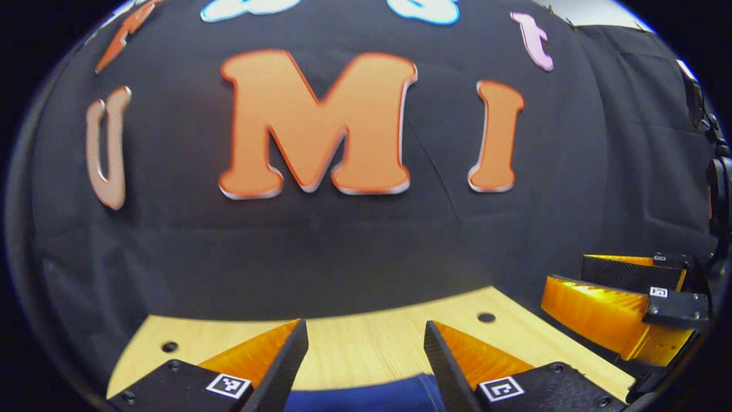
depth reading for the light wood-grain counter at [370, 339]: 0.54 metres
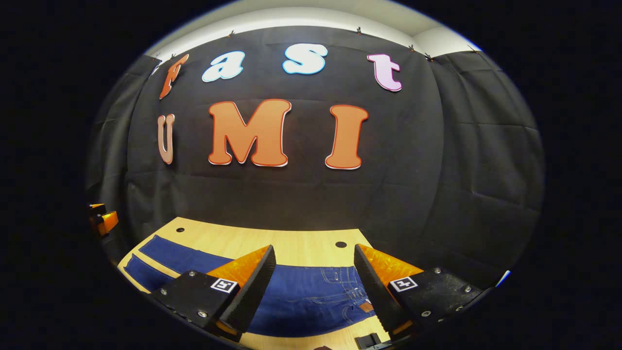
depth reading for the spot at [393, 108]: 0.59 metres
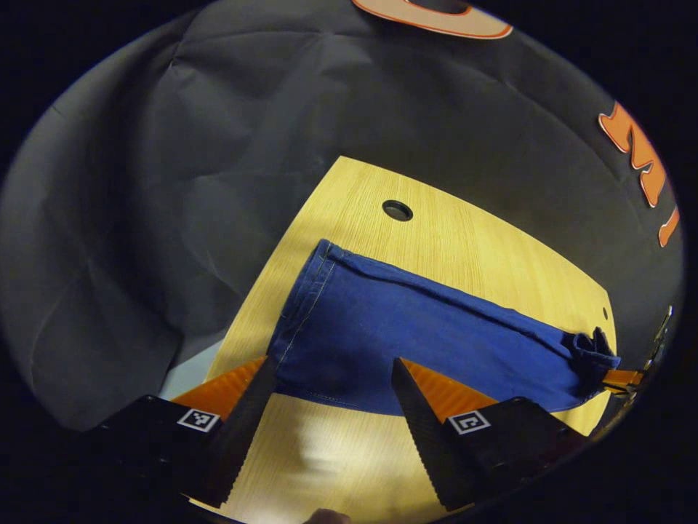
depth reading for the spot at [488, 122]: 0.26 metres
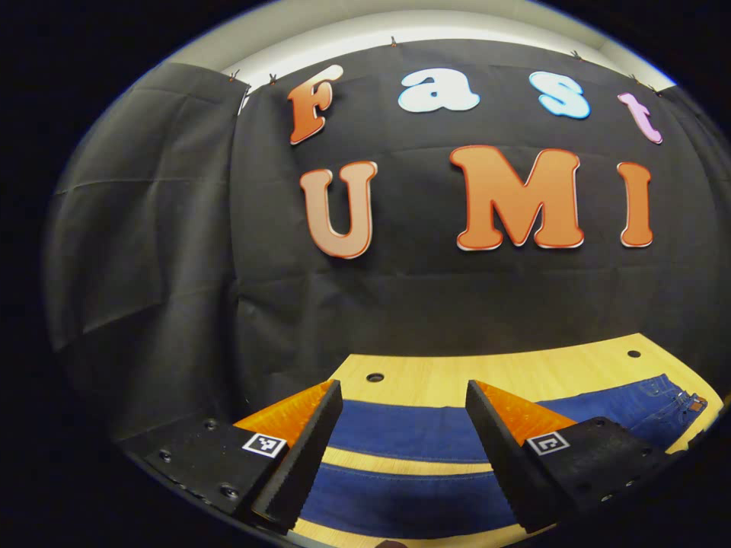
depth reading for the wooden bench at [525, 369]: 0.57 metres
